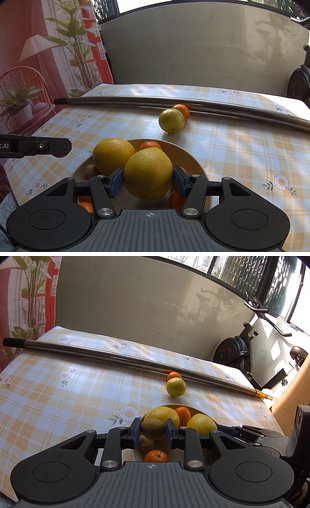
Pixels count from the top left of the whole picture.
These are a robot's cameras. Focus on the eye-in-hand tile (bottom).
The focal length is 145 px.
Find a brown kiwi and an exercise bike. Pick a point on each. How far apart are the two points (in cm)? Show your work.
Brown kiwi: at (153, 429), depth ~ 13.1 cm
Exercise bike: at (240, 348), depth ~ 111.2 cm
Gap in the image plane ~ 88.8 cm
Depth gap = 111.2 - 13.1 = 98.1 cm
Straight-line distance = sqrt(gap in the image plane**2 + depth gap**2) = sqrt(88.8**2 + 98.1**2) = 132.3 cm
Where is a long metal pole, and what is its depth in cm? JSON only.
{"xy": [116, 356], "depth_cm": 37.2}
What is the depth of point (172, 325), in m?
1.40
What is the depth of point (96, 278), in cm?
102.9
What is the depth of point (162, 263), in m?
0.98
